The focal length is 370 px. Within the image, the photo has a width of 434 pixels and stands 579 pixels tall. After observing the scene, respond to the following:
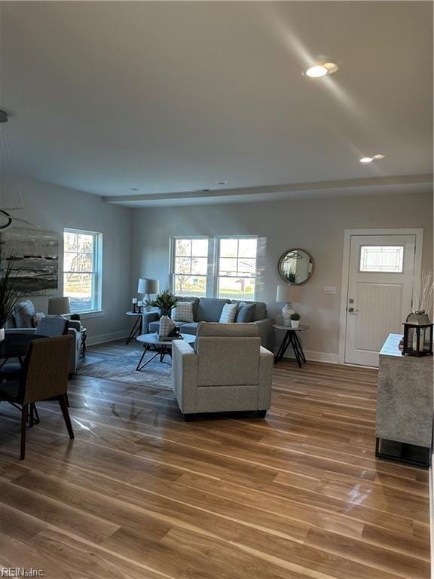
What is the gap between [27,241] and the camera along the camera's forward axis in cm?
558

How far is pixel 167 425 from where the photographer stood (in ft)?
11.4

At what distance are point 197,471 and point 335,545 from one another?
1.04m

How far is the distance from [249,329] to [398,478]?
1689 mm

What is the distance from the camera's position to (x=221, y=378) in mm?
3605

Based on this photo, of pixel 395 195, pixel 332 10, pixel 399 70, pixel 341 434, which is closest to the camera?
pixel 332 10

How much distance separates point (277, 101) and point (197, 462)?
280 cm

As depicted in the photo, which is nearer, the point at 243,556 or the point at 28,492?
the point at 243,556

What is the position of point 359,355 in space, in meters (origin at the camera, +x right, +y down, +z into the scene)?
(2.26, 1.05, 5.91)

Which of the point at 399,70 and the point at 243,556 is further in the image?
the point at 399,70

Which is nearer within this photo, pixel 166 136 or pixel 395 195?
pixel 166 136

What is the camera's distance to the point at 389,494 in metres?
2.49

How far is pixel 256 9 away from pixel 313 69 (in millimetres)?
665

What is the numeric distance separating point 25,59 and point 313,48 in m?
1.78

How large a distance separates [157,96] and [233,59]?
30.4 inches

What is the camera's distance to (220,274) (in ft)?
23.1

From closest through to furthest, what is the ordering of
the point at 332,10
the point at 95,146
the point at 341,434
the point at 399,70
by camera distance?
the point at 332,10
the point at 399,70
the point at 341,434
the point at 95,146

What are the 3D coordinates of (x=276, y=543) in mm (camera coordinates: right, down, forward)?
(319, 1369, 2008)

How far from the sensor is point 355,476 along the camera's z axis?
106 inches

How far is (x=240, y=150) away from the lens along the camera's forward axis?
3982mm

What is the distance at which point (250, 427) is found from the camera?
3.51m

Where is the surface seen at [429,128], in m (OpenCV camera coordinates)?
(1.83, -1.39, 3.21)

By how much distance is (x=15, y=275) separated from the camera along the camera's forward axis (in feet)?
17.8
